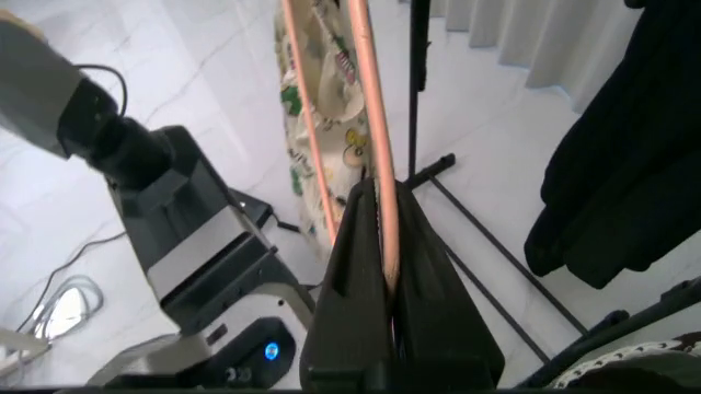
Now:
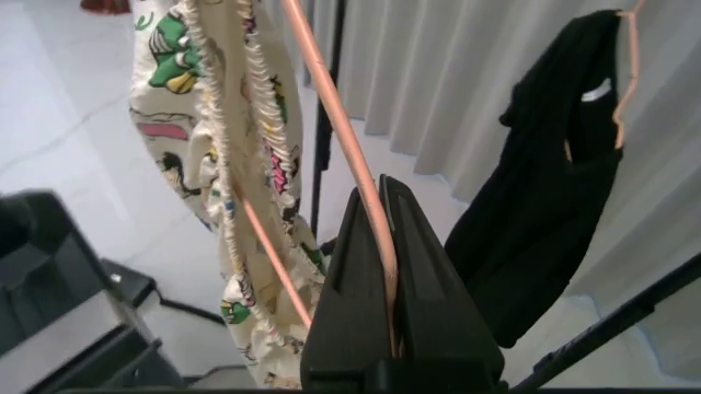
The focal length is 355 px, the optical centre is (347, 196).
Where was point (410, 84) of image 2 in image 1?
out of view
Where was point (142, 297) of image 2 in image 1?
[263, 220]
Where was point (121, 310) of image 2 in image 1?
[243, 220]
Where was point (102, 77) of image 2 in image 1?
[209, 23]
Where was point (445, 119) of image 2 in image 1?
[566, 18]
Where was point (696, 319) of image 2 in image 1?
out of view
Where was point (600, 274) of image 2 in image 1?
out of view
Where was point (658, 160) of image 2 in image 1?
out of view
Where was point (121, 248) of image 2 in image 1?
[243, 181]
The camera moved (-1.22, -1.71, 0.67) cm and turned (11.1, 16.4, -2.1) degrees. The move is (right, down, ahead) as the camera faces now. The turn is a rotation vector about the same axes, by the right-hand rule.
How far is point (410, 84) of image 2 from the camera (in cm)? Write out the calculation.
In image 1: out of view, so can't triangulate
Depth by eye ~ 157.0 cm
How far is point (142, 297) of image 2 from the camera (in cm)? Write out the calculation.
In image 1: (263, 220)
Lens distortion: small
Without the rotation = (263, 220) rotated by (-11.1, -16.4, 2.1) degrees = (136, 293)
Parallax in x = 136 - 142 = -6 px, too small to triangulate
Depth by eye ~ 113.4 cm
